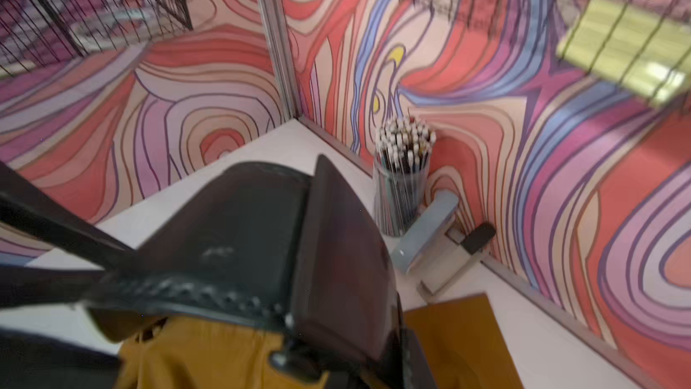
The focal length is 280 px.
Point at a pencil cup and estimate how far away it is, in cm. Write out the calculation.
Pixel: (398, 187)
Endpoints: (374, 198), (423, 198)
Apparent size = 423 − 374 = 49 px
Physical size ≈ 7.8 cm
Depth = focal length × physical size / apparent size = 280 × 7.8 / 49 = 44.6 cm
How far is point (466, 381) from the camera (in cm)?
37.1
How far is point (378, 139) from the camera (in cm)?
38.8
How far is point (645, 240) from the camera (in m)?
0.33
